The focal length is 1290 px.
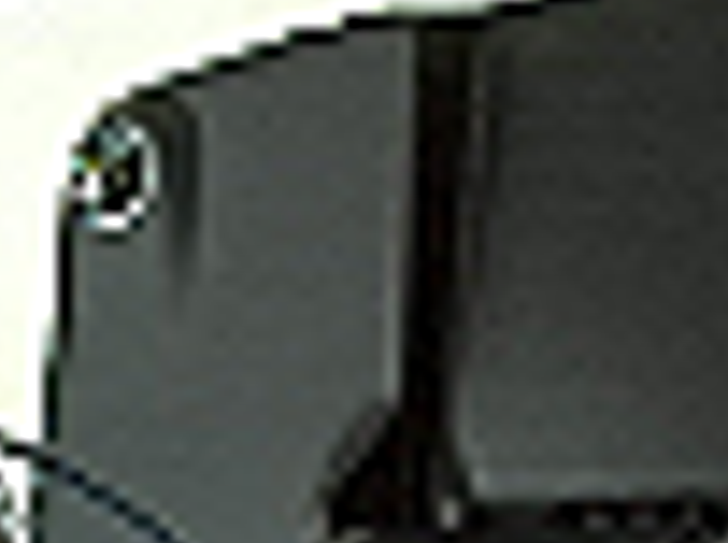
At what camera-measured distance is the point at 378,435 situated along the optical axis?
1.737 ft

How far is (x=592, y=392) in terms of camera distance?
1.670 feet

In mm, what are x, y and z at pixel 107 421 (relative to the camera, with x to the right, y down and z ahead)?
(-122, 73, 637)

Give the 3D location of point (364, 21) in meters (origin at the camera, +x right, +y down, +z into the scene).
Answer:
(0.002, -0.112, 0.588)

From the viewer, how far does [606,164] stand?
1.769ft

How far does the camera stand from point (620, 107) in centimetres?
54.5

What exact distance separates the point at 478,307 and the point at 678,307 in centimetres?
9.5

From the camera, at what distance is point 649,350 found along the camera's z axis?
498 mm

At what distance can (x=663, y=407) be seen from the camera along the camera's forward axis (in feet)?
1.597

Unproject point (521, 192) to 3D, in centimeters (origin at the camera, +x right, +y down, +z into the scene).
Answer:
(7.0, -3.4, 56.2)

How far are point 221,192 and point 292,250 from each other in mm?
57

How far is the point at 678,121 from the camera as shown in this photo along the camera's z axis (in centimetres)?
52.3

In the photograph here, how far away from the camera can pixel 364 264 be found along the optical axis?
0.557m

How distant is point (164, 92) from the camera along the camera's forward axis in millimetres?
651

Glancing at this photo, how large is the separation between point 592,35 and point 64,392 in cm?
31.2
